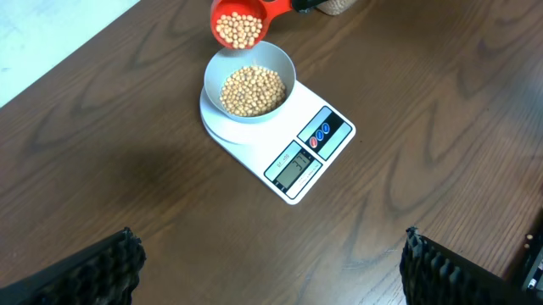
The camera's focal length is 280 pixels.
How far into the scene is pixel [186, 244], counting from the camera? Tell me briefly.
The depth of pixel [186, 244] is 38 cm.

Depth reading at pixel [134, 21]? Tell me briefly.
Along the camera's viewing axis, pixel [134, 21] is 51 cm out.

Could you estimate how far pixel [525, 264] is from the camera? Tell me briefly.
The scene depth at pixel [525, 264] is 36 cm.

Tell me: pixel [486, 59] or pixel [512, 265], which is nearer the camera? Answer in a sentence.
Between pixel [486, 59] and pixel [512, 265], the one more in the foreground is pixel [512, 265].

